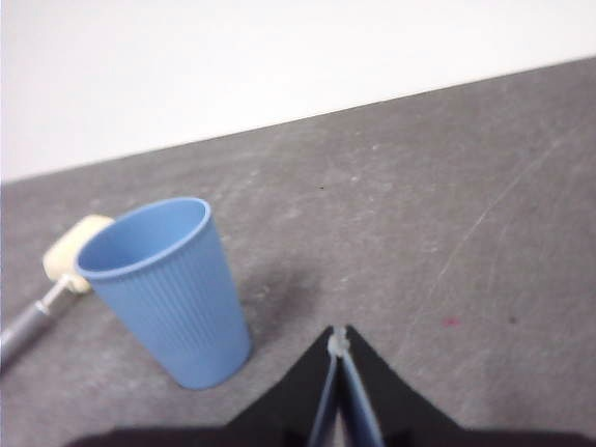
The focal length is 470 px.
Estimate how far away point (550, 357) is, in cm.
25.6
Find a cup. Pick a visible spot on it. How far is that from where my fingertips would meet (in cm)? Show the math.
Where the fingertips would meet: pixel (339, 337), depth ≈ 13.4 cm
Cup: pixel (171, 290), depth ≈ 26.1 cm
Ahead = object depth − fingertip depth = 26.1 − 13.4 = 12.7 cm
Right of the fingertips ≈ -9.4 cm
Down from the fingertips ≈ -0.2 cm
Total distance = √(ahead² + right² + down²) = √(12.7² + (-9.4)² + (-0.2)²) = 15.8 cm
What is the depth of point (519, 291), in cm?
30.2
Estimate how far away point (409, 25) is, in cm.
66.1
